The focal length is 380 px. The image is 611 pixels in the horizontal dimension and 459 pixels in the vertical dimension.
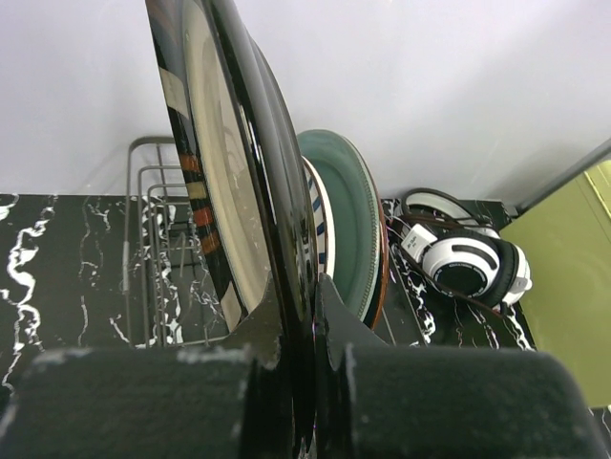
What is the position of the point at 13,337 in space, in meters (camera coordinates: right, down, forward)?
(-0.283, 0.099, 0.354)

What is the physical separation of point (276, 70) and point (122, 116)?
15.6cm

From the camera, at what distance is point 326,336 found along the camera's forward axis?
0.284 ft

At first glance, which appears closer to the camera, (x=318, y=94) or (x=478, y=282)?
(x=318, y=94)

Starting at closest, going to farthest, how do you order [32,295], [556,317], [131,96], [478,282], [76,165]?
[131,96] → [32,295] → [76,165] → [478,282] → [556,317]

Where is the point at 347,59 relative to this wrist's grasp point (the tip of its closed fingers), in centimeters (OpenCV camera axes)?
(3.8, -18.5, 20.5)

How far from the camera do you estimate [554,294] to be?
0.520 meters

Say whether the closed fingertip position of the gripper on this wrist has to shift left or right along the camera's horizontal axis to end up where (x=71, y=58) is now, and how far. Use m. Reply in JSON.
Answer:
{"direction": "left", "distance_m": 0.192}

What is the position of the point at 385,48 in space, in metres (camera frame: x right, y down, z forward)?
(0.072, -0.175, 0.352)

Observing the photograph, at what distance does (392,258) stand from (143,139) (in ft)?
1.176

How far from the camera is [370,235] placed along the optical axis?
28.1cm

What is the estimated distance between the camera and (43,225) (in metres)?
0.414

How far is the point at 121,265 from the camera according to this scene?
419 mm

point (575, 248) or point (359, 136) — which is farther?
point (575, 248)

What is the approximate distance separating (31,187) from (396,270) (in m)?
0.467

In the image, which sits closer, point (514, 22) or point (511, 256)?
point (514, 22)

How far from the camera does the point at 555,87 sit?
445 millimetres

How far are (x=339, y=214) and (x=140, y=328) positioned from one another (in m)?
0.248

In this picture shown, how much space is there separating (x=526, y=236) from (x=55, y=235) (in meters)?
0.639

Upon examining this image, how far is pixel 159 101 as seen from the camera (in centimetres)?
35.5

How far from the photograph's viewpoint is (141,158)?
408 mm

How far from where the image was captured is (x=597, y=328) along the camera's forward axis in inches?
18.09

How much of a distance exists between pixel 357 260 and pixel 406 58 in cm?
21.6

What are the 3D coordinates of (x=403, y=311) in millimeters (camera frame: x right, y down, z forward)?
(127, 105, 504)

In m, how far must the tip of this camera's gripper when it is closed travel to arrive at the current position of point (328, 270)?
0.127

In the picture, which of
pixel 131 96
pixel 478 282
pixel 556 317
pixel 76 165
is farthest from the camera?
pixel 556 317

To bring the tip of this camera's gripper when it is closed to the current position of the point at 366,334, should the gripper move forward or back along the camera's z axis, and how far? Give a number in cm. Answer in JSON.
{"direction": "back", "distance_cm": 6.2}
